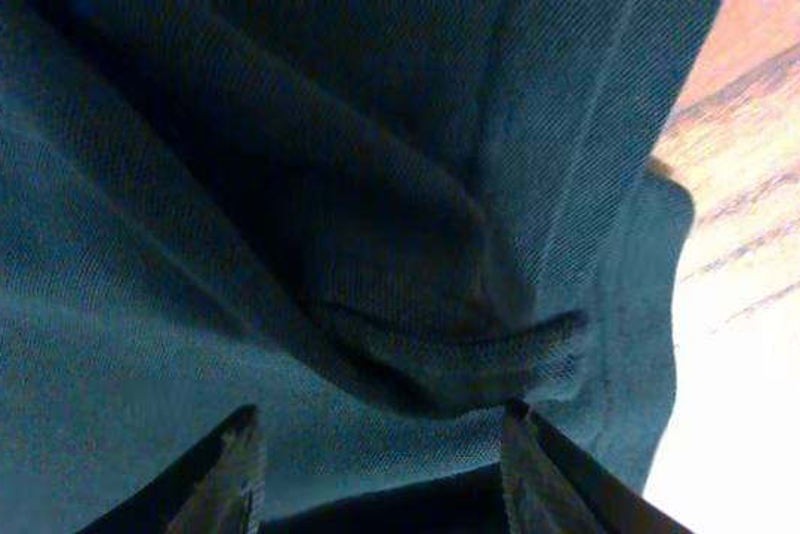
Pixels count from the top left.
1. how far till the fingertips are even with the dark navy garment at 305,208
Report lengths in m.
0.03
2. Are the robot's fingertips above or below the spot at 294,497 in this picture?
above
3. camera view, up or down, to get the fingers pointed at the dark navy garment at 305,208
up
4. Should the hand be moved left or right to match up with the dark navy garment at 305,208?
left
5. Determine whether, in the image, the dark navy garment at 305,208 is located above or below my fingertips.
above
